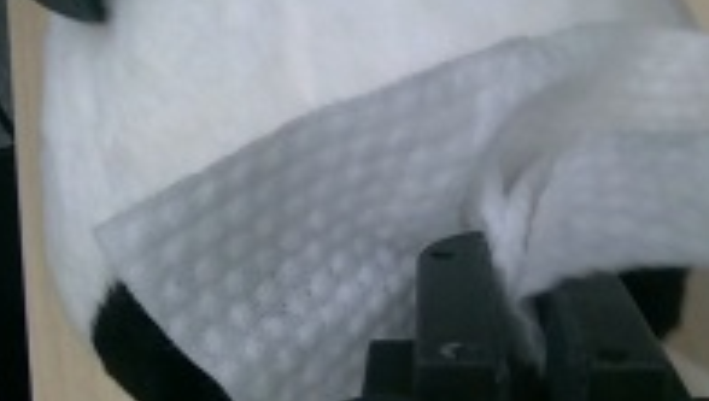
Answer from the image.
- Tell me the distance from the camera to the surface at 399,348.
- 96 millimetres
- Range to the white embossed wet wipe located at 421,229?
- 112 millimetres
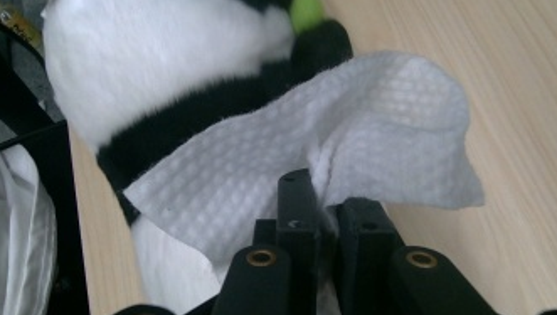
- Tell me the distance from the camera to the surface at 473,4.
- 288 millimetres
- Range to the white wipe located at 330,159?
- 99 millimetres
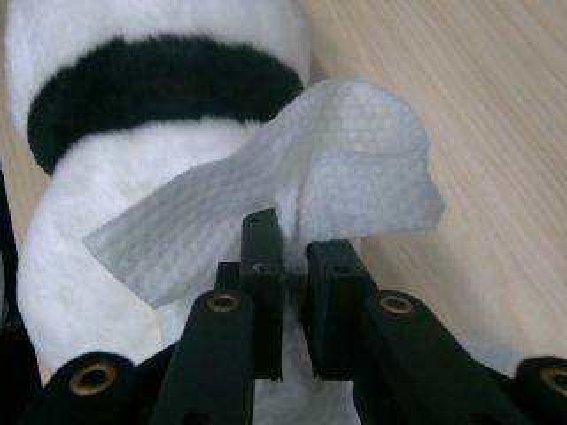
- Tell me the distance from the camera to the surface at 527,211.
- 219 millimetres
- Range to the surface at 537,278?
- 207 millimetres
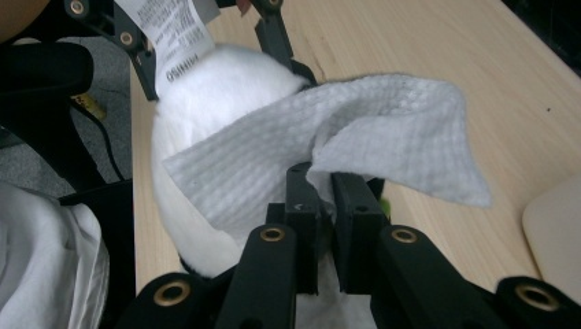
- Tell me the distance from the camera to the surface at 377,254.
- 70 millimetres
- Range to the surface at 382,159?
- 99 millimetres
